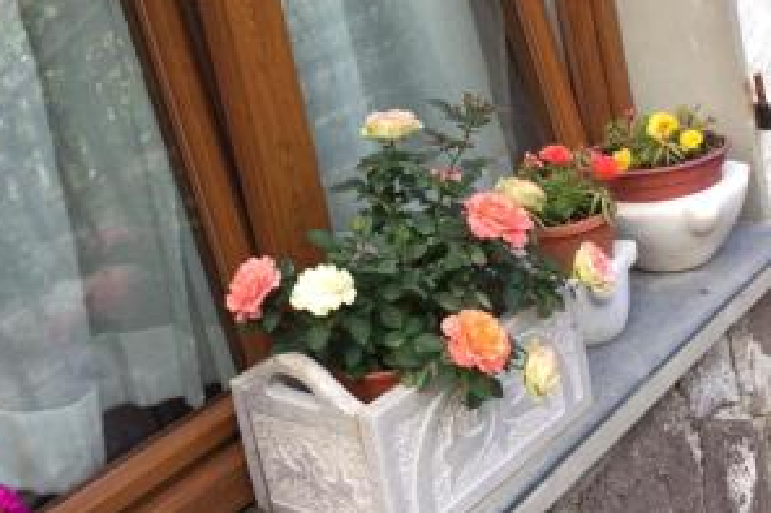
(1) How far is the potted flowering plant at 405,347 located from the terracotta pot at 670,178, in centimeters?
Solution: 53.5 centimeters.
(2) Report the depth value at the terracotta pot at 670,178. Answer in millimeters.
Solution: 1835 millimeters.
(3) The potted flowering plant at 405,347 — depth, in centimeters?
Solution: 144.1 centimeters.
